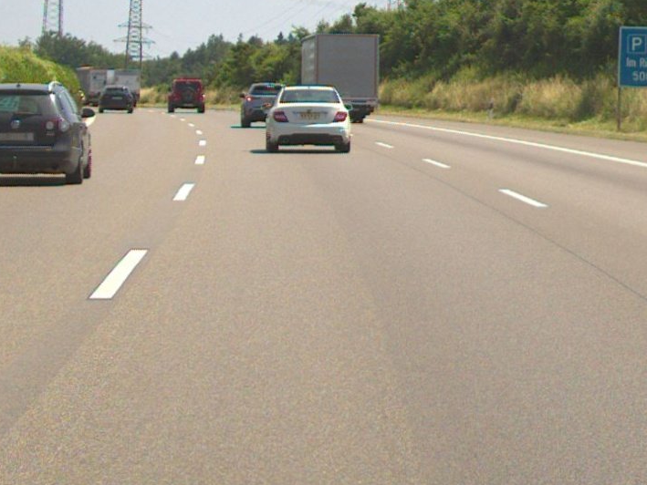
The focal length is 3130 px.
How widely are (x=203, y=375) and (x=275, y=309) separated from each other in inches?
171

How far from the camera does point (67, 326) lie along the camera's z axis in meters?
18.5

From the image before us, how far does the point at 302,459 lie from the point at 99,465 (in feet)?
2.69

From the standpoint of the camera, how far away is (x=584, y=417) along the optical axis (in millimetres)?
13938

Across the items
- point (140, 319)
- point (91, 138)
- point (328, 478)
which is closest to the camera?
point (328, 478)

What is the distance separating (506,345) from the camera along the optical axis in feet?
58.1

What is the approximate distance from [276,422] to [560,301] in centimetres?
754

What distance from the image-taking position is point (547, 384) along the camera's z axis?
1537 centimetres

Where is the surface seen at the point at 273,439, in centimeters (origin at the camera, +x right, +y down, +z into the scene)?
(-21, 83, 1326)

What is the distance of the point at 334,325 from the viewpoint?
18.8m

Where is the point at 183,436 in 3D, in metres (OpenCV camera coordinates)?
(-0.58, 0.80, 13.11)

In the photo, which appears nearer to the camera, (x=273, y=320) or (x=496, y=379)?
(x=496, y=379)

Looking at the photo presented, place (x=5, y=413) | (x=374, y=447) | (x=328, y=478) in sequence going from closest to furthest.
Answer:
1. (x=328, y=478)
2. (x=374, y=447)
3. (x=5, y=413)

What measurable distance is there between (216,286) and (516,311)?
296 centimetres

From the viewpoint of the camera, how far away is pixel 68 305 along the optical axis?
66.7 feet

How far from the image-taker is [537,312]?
2018 cm

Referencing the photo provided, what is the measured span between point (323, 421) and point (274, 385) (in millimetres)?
1552

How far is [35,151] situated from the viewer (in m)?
42.3

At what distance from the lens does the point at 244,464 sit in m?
12.3

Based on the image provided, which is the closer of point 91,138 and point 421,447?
point 421,447

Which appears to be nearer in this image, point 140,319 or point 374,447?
point 374,447

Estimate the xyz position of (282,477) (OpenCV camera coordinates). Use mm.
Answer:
(-155, 890, 11988)

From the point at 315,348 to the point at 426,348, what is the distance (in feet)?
2.02
